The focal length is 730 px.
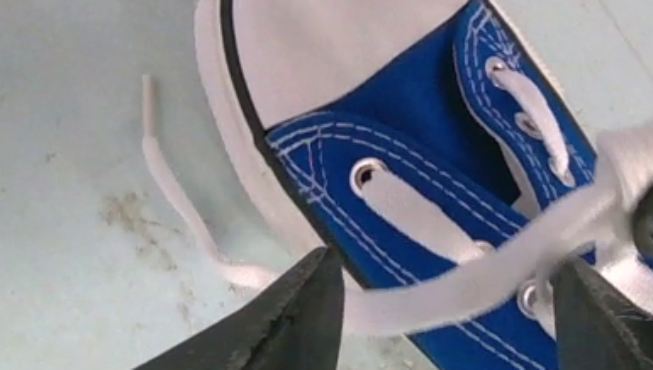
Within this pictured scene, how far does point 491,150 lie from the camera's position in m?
0.183

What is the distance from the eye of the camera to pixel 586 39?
0.242m

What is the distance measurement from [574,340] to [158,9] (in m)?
0.157

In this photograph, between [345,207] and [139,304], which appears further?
[139,304]

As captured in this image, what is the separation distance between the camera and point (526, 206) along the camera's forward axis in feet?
0.573

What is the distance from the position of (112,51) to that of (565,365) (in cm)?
15.4

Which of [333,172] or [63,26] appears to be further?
[63,26]

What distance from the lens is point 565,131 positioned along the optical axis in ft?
0.629

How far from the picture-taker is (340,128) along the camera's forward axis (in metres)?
0.178

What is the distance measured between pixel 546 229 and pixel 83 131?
13.5 centimetres

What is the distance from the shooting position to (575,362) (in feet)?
0.371

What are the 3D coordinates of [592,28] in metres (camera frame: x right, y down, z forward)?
(0.093, -0.055, 0.243)

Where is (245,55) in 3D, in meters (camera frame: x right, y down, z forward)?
(-0.019, -0.032, 0.187)

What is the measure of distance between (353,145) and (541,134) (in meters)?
0.049

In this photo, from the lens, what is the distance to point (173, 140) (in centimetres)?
21.5

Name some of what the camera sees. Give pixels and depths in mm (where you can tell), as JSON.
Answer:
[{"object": "shoe", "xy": [394, 138], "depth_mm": 177}, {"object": "white lace", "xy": [475, 274]}]

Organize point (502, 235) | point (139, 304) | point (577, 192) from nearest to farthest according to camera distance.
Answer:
point (577, 192) → point (502, 235) → point (139, 304)

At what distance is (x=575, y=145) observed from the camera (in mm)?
191
